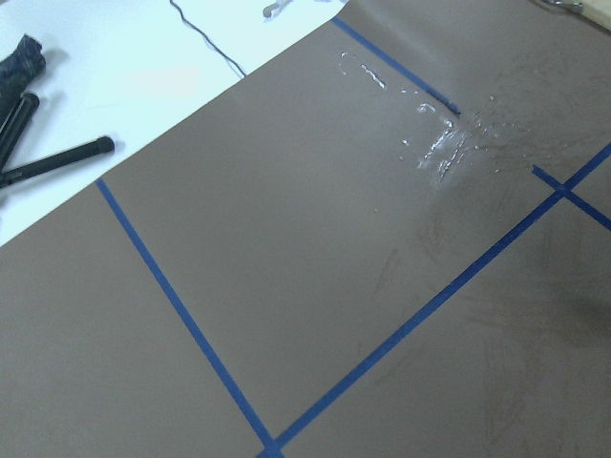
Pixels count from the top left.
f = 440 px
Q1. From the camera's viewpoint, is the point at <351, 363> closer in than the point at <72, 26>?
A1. Yes.

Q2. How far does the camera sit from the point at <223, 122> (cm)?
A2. Depth: 67.3 cm.

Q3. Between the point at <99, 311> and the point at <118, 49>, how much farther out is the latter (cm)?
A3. 19.8 cm, approximately.

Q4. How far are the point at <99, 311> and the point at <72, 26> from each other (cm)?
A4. About 55.7 cm apart.

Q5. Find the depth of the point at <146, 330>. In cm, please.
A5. It's 51.7 cm away.

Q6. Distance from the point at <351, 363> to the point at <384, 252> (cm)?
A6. roughly 13.5 cm

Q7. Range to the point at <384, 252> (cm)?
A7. Somewhere near 51.8 cm.

